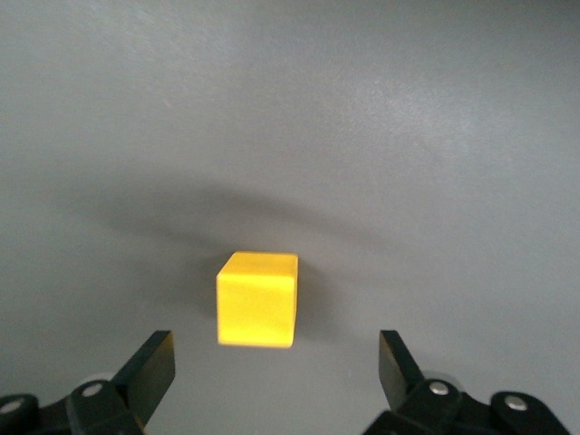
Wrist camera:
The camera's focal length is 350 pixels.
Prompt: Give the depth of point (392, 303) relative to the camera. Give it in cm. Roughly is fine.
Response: 27 centimetres.

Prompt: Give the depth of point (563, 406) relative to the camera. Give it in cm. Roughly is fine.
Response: 28 centimetres.

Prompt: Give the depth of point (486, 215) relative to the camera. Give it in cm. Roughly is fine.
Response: 26 centimetres.

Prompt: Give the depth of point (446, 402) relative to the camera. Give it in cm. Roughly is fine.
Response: 10 centimetres.

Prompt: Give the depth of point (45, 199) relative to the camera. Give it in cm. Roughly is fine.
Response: 27 centimetres.

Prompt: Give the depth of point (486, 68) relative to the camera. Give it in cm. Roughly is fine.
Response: 24 centimetres.

